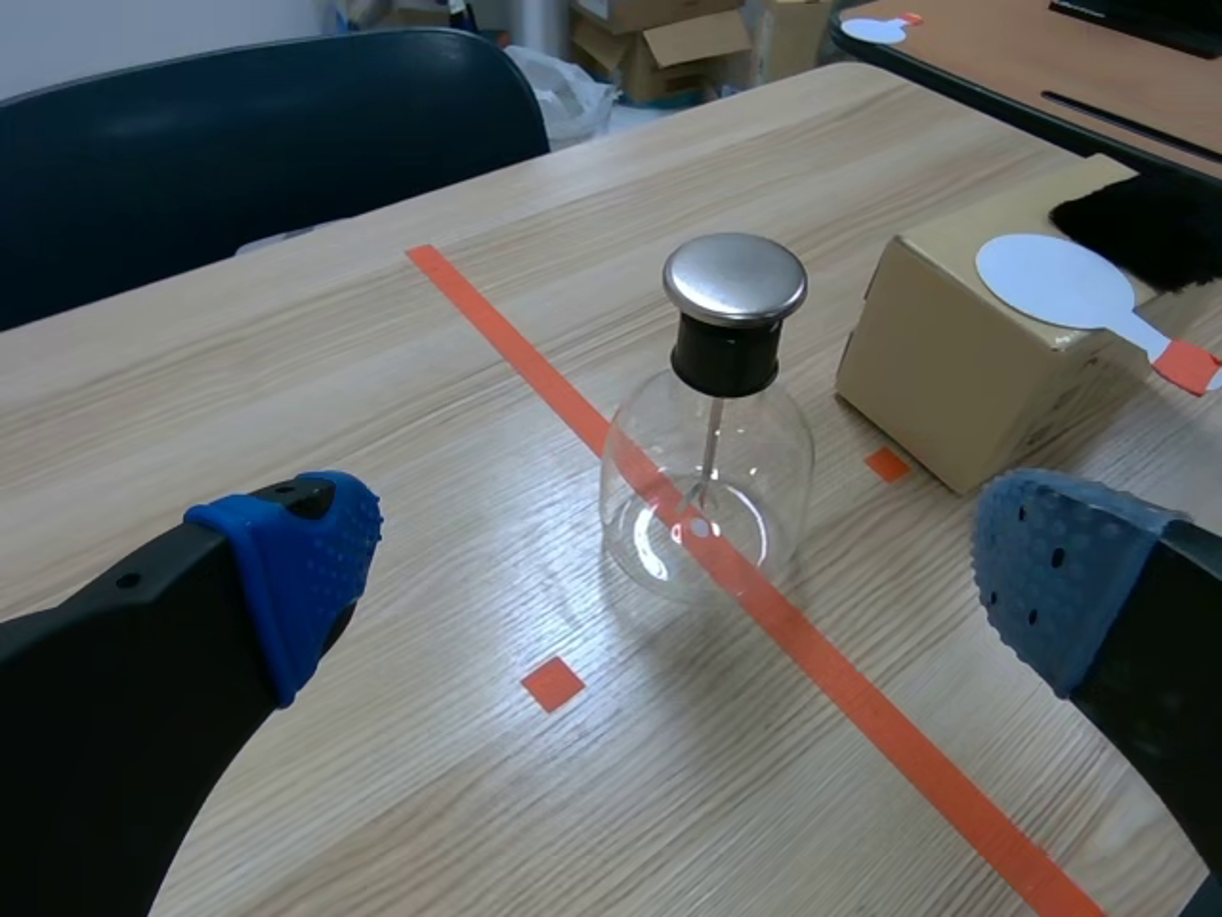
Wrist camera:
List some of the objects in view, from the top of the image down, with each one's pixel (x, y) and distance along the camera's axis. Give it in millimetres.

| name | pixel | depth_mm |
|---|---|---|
| beige cardboard box | [789, 35] | 1688 |
| beige cardboard box | [657, 63] | 1953 |
| white plastic bag | [575, 107] | 1937 |
| black chair | [125, 180] | 498 |
| black furry object | [1163, 230] | 355 |
| white paper circle | [1060, 281] | 335 |
| beige cardboard box | [967, 383] | 356 |
| clear glass bottle | [709, 446] | 284 |

